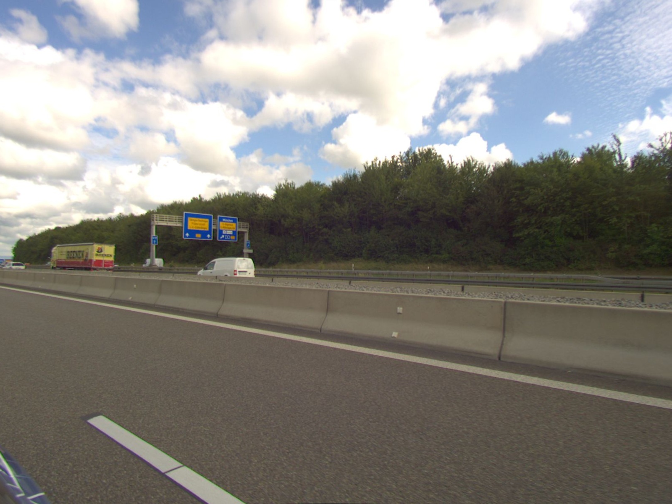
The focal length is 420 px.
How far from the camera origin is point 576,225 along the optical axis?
165ft

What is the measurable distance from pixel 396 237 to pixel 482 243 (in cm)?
1424

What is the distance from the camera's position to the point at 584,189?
1673 inches

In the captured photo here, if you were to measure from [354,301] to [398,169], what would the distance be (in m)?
62.7

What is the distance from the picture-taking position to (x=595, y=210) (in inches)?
1651

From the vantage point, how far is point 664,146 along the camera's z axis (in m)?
42.6

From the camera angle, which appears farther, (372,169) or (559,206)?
(372,169)

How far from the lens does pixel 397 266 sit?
5579 centimetres

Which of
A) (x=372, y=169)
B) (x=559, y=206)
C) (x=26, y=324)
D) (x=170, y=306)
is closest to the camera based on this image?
(x=26, y=324)

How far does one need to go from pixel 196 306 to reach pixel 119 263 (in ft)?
151

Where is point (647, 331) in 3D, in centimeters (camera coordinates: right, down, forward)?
(370, 92, 500)

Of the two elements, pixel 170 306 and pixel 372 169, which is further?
pixel 372 169

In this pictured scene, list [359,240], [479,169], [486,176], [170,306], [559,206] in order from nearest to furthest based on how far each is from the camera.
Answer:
1. [170,306]
2. [559,206]
3. [486,176]
4. [479,169]
5. [359,240]

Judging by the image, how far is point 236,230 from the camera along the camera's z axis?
7174cm

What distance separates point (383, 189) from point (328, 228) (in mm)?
15092

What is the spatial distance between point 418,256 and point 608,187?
879 inches

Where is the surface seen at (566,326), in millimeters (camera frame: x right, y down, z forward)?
(3051, 961, 5550)

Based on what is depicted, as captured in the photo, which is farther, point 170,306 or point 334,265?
point 334,265

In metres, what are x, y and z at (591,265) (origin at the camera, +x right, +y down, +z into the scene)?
(25.16, 1.31, 41.29)

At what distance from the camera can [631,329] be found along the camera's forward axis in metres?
5.07

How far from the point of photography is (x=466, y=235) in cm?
5235

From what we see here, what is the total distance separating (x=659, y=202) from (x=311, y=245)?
1850 inches

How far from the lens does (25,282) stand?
23075mm
